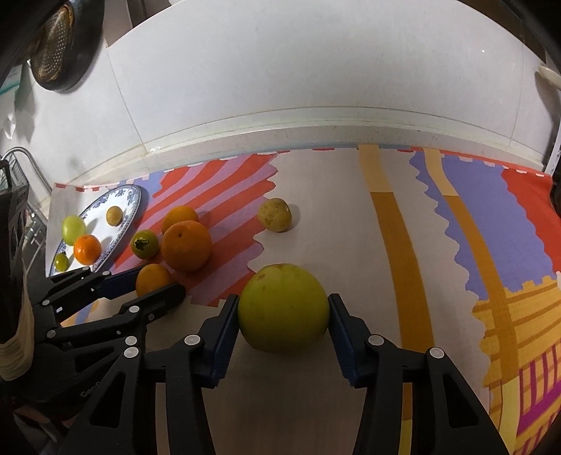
- Suppose a depth-based mist overlay is applied to the picture. Which of the big yellow-green fruit at pixel (283, 310) or the small orange fruit at pixel (186, 248) would be hidden less by the mist?
- The big yellow-green fruit.
- To carry the big yellow-green fruit at pixel (283, 310) over to the small orange fruit at pixel (186, 248), should the arm head toward the left side of the frame?
- Yes.
- To start with the rightmost of the two items in the image, which should the arm pick up, the big yellow-green fruit at pixel (283, 310) or the small orange fruit at pixel (186, 248)?
- The big yellow-green fruit.
